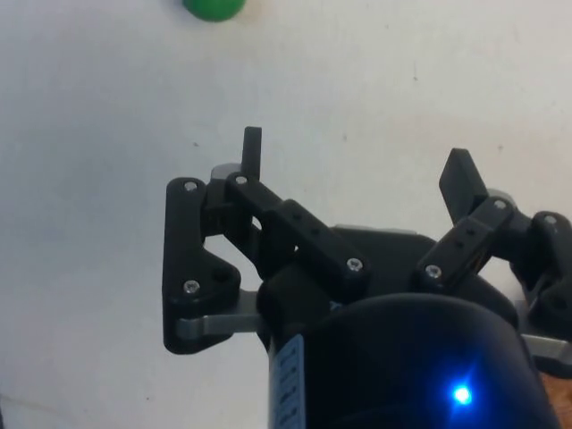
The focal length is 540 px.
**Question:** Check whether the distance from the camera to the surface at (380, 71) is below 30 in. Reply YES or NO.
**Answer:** YES

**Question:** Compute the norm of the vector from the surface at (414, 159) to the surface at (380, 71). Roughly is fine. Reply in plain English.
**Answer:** The Euclidean distance from the surface at (414, 159) to the surface at (380, 71) measures 3 in.

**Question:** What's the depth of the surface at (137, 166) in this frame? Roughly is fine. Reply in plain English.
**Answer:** Looking through the camera, the surface at (137, 166) is about 17 in away.

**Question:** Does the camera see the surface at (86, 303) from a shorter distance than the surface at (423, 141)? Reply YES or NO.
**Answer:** NO

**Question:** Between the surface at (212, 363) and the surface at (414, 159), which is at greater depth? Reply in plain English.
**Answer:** Of the surface at (212, 363) and the surface at (414, 159), the more remote from the camera is the surface at (212, 363).

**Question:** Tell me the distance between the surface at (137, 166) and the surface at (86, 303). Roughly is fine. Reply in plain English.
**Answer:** Measured point to point, the surface at (137, 166) and the surface at (86, 303) are 6 in apart.

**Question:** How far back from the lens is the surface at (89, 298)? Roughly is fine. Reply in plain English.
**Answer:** The surface at (89, 298) lies at roughly 20 in from the camera.

